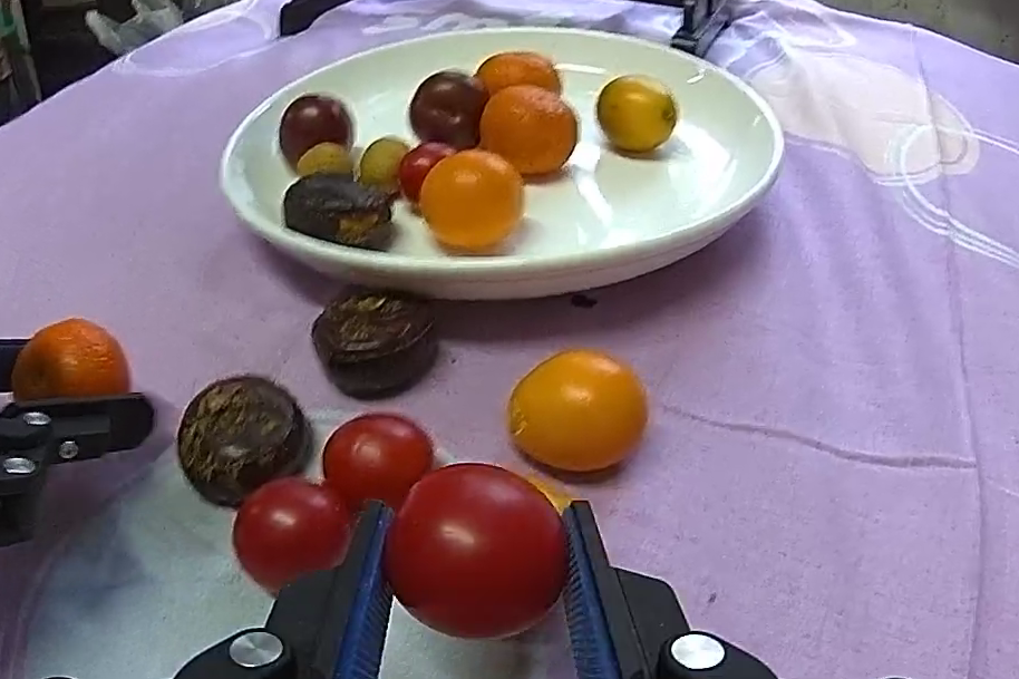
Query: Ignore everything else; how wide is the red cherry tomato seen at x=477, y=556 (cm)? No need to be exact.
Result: 3 centimetres
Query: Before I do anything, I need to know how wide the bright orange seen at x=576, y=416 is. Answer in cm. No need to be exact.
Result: 4 centimetres
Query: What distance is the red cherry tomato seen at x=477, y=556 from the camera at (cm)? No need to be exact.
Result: 10 centimetres
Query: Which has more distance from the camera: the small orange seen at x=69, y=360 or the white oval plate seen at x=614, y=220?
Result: The white oval plate
